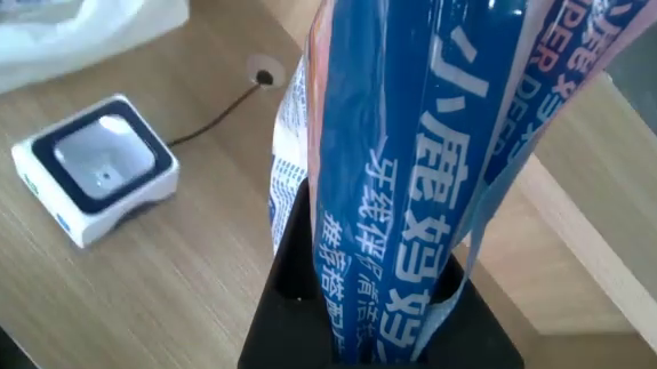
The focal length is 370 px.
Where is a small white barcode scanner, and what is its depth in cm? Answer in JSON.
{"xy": [97, 167], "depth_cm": 32.8}
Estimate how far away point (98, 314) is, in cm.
34.4
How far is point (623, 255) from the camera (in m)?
0.271
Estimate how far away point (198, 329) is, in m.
0.374
